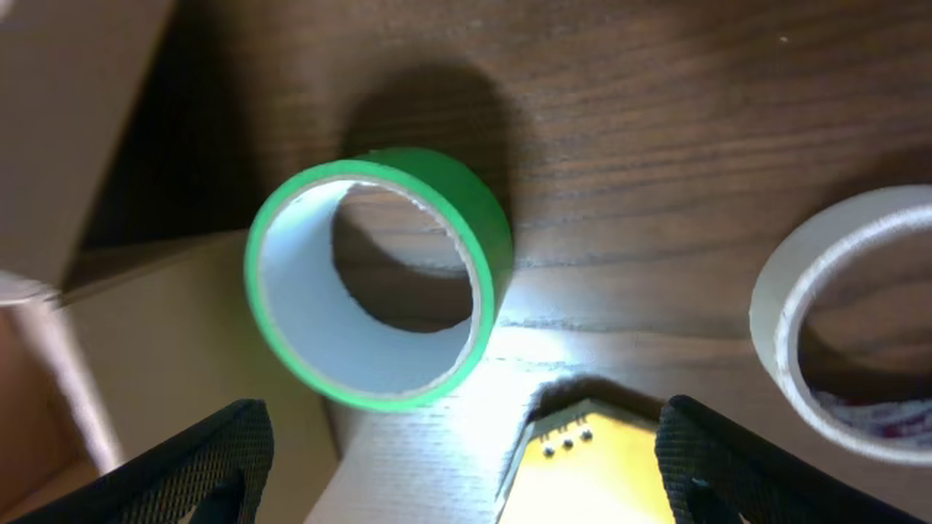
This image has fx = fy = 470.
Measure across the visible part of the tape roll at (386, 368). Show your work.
Physical span: about 8.9 cm
Edge pixels: (250, 231), (496, 313)
Apparent span = sqrt((496 - 250)^2 + (313 - 231)^2) = 259 px
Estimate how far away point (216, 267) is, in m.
0.18
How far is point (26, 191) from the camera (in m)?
0.12
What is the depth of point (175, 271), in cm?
16.3
